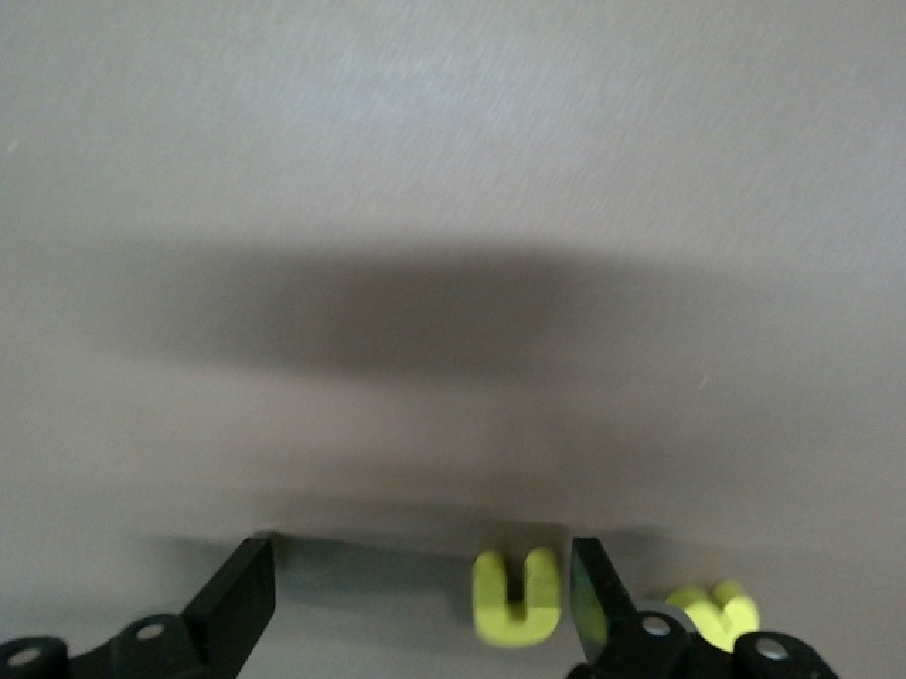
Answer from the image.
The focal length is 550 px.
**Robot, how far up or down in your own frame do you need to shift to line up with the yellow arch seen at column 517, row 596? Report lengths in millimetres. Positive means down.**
7

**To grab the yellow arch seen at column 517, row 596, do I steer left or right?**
right

